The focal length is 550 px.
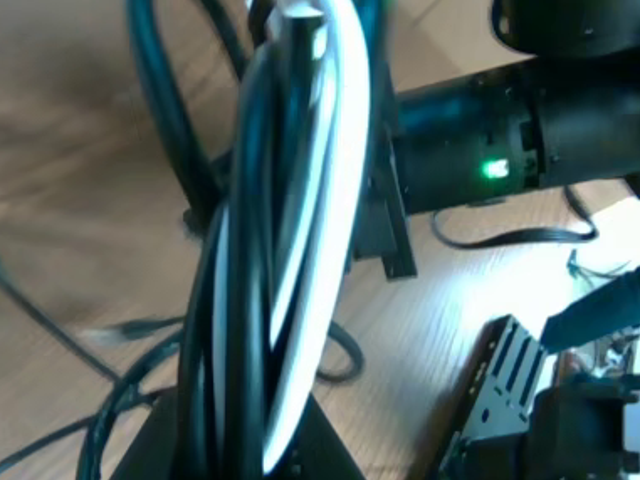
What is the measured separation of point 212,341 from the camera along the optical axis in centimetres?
7.6

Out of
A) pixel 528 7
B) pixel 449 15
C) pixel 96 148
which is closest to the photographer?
pixel 528 7

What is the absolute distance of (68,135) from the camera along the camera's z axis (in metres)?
0.433

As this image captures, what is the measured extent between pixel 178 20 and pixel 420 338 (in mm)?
420

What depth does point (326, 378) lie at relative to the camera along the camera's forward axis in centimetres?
48.1

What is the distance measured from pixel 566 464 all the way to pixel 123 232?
35.8cm

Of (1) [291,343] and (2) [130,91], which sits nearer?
(1) [291,343]

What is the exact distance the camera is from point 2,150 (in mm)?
393

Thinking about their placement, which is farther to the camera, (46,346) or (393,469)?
(393,469)

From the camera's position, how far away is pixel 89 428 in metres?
0.340

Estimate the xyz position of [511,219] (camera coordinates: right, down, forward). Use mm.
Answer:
(248, -28, 764)

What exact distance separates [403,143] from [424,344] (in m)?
0.372

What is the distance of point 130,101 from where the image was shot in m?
0.486

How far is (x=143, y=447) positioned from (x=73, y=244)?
366 millimetres

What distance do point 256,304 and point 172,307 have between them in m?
0.366

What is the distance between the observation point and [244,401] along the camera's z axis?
0.074m

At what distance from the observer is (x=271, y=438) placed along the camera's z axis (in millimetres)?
75

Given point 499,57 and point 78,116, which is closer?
point 78,116

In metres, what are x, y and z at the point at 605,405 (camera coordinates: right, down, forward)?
(0.193, 0.113, 0.406)

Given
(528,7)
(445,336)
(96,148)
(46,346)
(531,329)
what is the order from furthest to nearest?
1. (531,329)
2. (445,336)
3. (96,148)
4. (46,346)
5. (528,7)

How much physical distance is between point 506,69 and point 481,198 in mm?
54

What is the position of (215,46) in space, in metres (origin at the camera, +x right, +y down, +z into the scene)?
(-0.116, -0.214, 0.588)

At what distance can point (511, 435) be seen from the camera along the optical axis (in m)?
0.459
